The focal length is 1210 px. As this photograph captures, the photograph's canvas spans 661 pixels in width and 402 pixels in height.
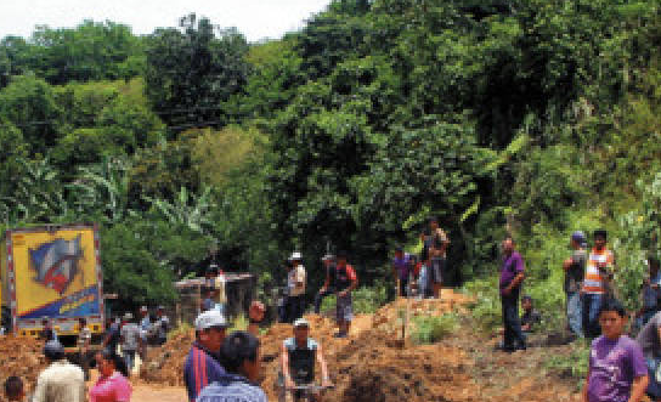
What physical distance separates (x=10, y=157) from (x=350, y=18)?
22.5 metres

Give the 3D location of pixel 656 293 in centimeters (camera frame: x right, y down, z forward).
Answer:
(448, 128, 1697)

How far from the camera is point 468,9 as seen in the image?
115 ft

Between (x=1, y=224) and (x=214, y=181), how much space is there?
1100 cm

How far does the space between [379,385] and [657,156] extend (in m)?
11.2

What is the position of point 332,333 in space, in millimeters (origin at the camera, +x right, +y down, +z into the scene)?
(33, 2859, 26066)

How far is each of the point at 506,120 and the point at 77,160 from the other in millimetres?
42694

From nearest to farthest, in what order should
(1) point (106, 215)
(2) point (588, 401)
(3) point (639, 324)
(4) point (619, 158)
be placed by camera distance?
(2) point (588, 401) → (3) point (639, 324) → (4) point (619, 158) → (1) point (106, 215)

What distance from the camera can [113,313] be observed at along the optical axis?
39914 millimetres

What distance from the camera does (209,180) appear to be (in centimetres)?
5664

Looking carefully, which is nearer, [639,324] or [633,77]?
[639,324]

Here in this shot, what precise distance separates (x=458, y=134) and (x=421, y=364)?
12.3m

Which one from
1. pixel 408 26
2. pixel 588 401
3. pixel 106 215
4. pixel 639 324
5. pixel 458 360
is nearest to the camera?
pixel 588 401

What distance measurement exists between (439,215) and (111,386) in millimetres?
19802

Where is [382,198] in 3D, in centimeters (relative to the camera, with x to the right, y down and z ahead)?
(135, -6, 3213)

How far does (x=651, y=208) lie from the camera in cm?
1853

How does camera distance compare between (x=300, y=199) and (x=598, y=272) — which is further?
(x=300, y=199)

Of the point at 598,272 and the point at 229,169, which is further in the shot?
the point at 229,169

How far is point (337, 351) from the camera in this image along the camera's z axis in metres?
23.5

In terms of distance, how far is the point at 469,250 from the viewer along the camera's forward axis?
1208 inches

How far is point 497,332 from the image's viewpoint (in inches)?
867

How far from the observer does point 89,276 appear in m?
28.7

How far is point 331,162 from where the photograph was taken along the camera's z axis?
118 ft
